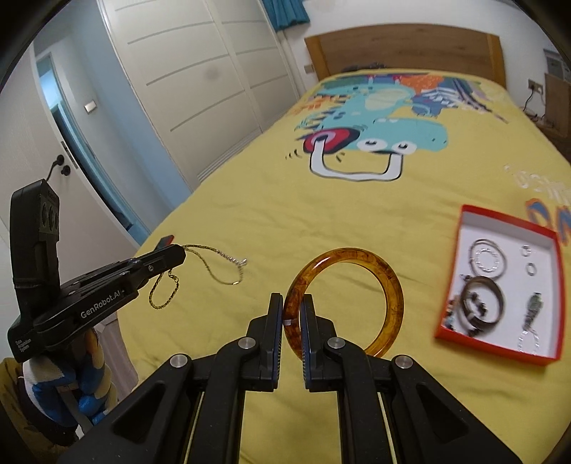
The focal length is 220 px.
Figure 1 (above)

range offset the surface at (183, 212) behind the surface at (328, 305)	0.401 meters
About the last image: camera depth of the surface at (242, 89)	1.166 meters
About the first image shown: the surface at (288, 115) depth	1.063 meters
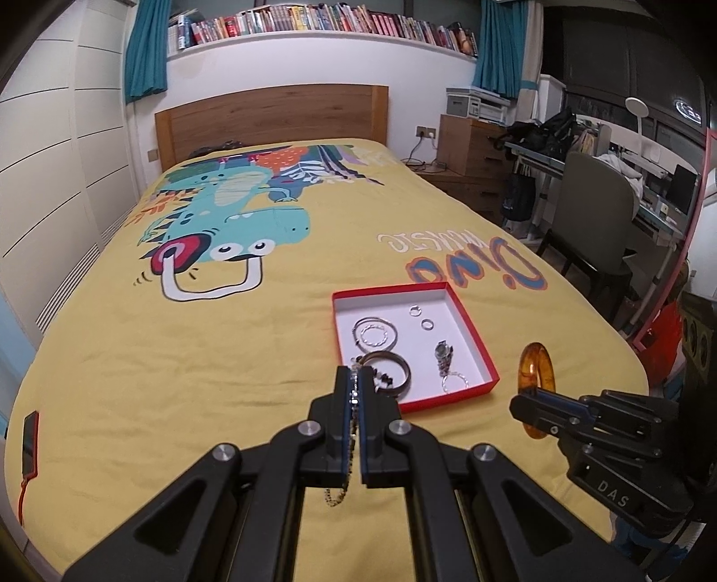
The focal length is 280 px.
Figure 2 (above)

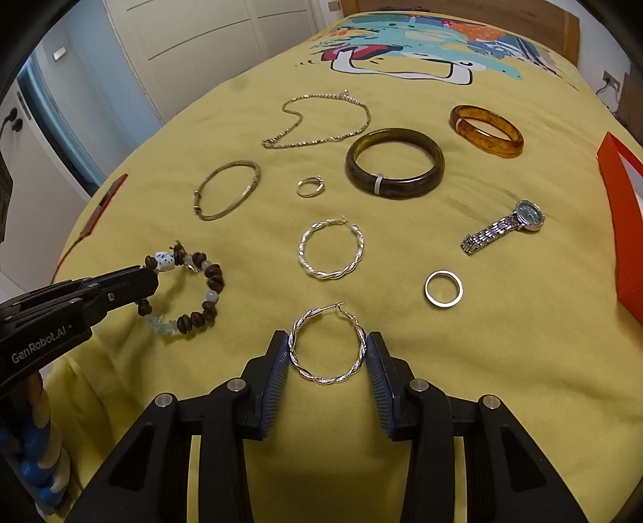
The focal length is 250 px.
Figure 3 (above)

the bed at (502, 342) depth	0.095 meters
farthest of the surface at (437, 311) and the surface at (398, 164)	the surface at (398, 164)
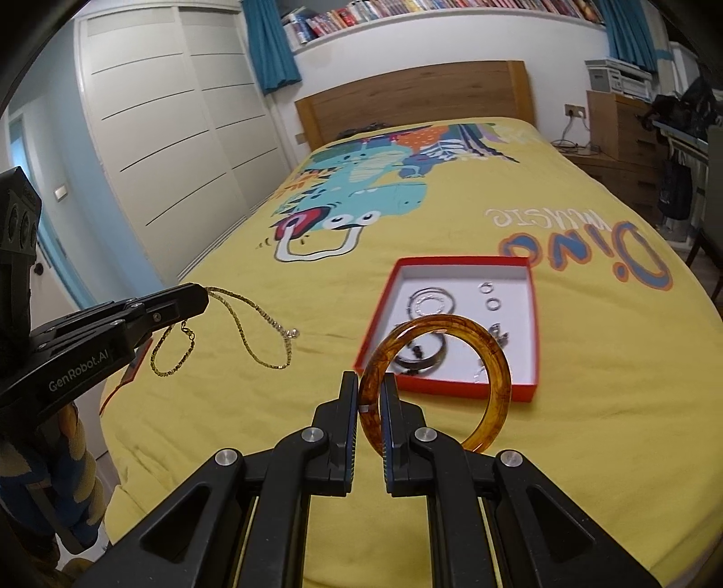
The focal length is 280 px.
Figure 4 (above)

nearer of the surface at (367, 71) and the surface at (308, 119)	the surface at (367, 71)
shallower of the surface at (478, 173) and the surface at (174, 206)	the surface at (478, 173)
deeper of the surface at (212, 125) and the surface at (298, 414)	the surface at (212, 125)
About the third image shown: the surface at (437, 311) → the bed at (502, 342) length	0.038 meters
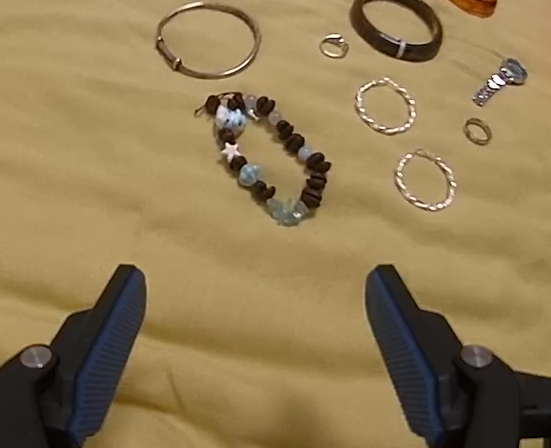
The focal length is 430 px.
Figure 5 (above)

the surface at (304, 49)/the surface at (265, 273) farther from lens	the surface at (304, 49)
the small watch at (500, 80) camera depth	0.285 meters
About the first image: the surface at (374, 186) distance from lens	0.407 meters
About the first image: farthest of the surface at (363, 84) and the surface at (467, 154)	the surface at (363, 84)
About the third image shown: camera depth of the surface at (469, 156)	0.153 meters
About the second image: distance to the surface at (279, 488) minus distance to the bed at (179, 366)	-0.304 meters
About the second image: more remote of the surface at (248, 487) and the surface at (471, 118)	the surface at (471, 118)
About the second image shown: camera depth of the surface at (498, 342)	0.411 meters
